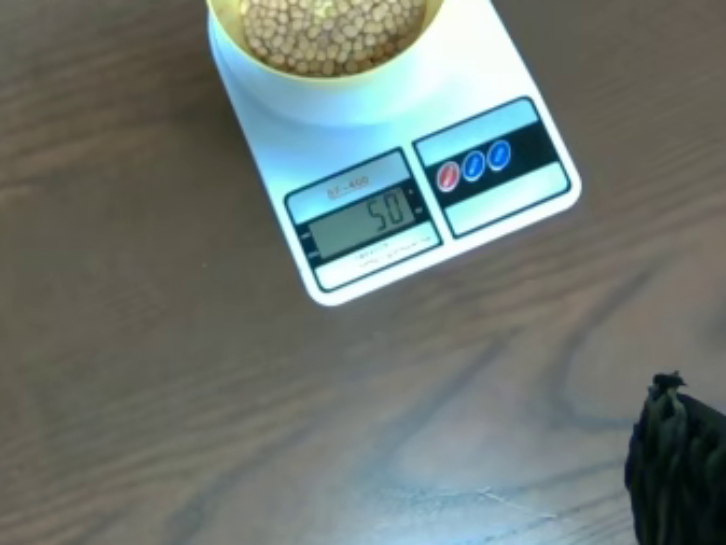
Where does the white scale near (397, 192) sit laterally compared with the fingertips?
My estimate is 2 in right.
